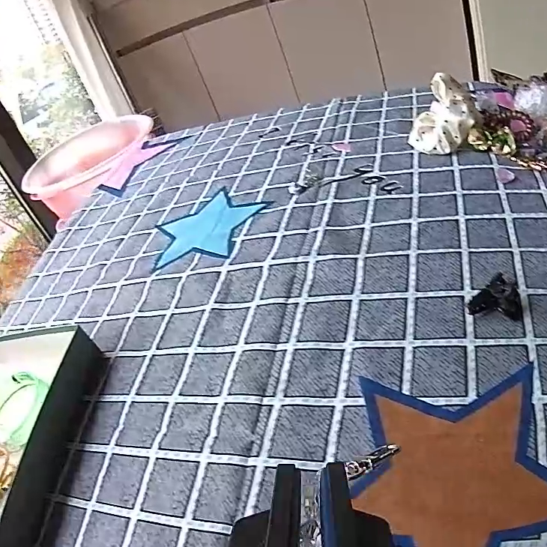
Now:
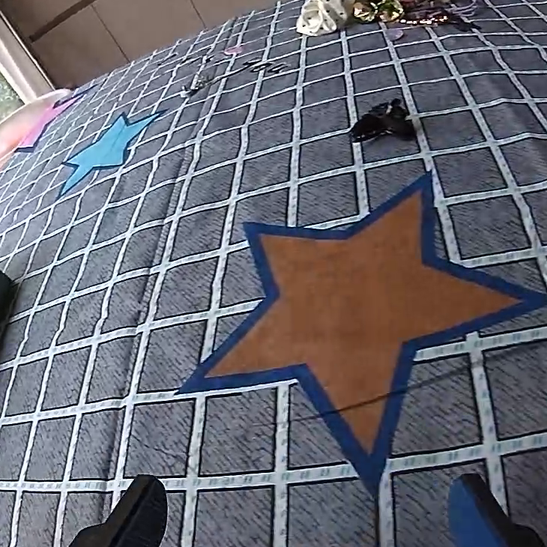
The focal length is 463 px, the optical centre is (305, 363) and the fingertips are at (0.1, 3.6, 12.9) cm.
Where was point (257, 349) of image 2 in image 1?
[368, 512]
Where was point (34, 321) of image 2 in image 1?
[131, 411]
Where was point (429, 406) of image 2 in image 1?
out of view
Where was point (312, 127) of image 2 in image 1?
[426, 279]
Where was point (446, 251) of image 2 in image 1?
[537, 451]
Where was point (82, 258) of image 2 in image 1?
[186, 358]
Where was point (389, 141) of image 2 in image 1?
[498, 316]
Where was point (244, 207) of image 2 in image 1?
[360, 359]
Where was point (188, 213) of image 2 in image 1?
[303, 347]
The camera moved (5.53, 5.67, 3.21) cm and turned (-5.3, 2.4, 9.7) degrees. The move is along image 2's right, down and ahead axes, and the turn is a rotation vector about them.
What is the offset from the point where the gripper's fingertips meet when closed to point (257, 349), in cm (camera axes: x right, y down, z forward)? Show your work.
In image 1: (368, 512)
Lens distortion: small
Corrected for the turn = (368, 512) rotated by (5.3, -2.4, -9.7) degrees = (367, 455)
Parallax in x = 367 − 257 = 110 px
Pixels from centre = 367 − 305 = 62 px
Depth = (focal length × move right − pixels from centre × move ahead) / parallax = (463 × 5.53 − 62 × 3.21) / 110 = (2560.39 − 199.02) / 110 = 2361.37 / 110 = 21.5 cm
Right of the camera = (x − centre x) × depth / focal length = (257 − 305) × 21.5 / 463 = -2.2 cm
Down from the camera = (y − centre y) × depth / focal length = (349 − 363) × 21.5 / 463 = -0.7 cm
From the fingertips = (right, down, depth) − fingertips = (-2.2, -0.7, 21.5) − (0.1, 3.6, 12.9) = (-2.3, -4.3, 8.6) cm
Between the fingers? no
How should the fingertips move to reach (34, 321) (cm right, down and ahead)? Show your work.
In image 1: (131, 411)
Lens distortion: too large to triangulate
Depth by eye ≈ 28.2 cm
Right of the camera ≈ -18.9 cm
Down from the camera ≈ -2.9 cm
From the fingertips = (right, down, depth) − fingertips = (-18.9, -2.9, 28.2) − (0.1, 3.6, 12.9) = (-19.0, -6.5, 15.3) cm
Between the fingers? no
